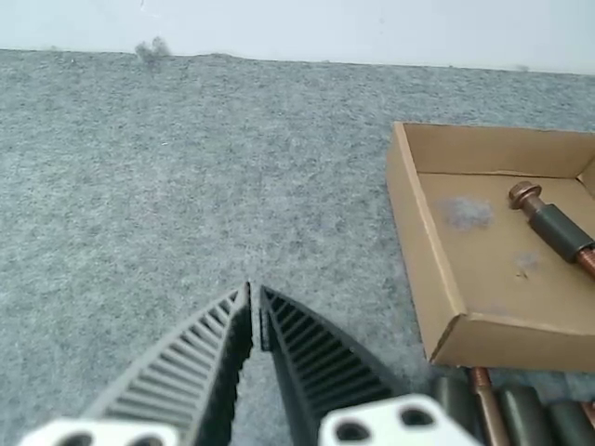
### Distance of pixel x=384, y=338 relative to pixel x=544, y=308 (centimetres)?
8.3 centimetres.

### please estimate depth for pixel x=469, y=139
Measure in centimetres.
28.3 centimetres.

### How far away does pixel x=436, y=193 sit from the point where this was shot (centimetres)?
28.2 centimetres.

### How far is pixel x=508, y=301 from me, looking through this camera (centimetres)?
22.1 centimetres.

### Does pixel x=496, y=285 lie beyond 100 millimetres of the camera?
Yes.

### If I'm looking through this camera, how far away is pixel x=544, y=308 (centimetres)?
21.8 centimetres.

